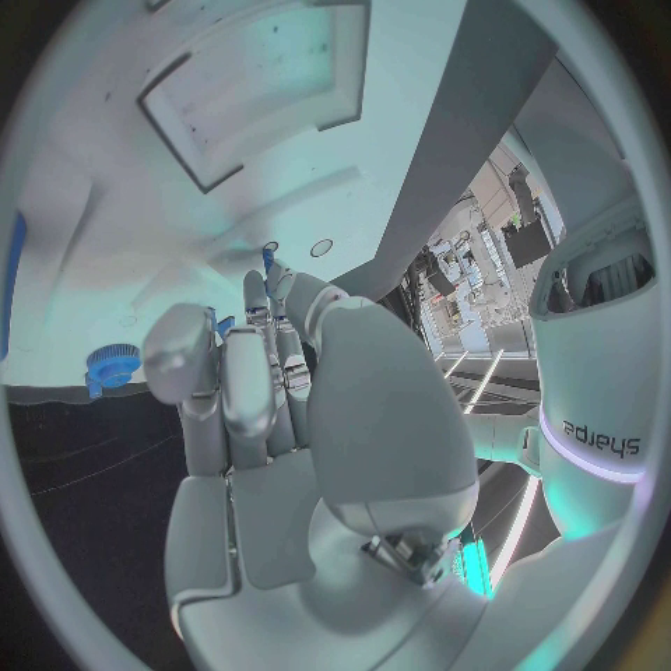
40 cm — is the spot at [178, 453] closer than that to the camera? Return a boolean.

false

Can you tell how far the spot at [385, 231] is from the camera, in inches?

That's 8.2 in.

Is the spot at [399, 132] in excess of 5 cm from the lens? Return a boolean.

true

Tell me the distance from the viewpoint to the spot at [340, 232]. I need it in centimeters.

I'd estimate 16.3 cm.

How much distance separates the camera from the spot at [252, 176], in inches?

Looks like 3.0 in.

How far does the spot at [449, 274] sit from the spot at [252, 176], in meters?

Estimated: 3.528 m.

